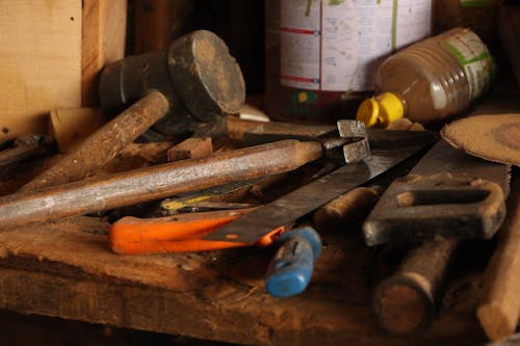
Hey, how wide's the screwdriver? Reply in plain English.
Answer: About 0.03 meters.
With the gripper opened to 0.17 meters, will the plastic bottle seen at (430, 80) fit between the fingers? (Y/N)
Answer: Y.
Can you tell how far the plastic bottle seen at (430, 80) is from the camera? Reply in plain English.
Answer: I'd say 1.33 meters.
which is deeper the hammer seen at (154, 99) or the screwdriver
Reply in plain English.
Answer: Looks like the hammer.
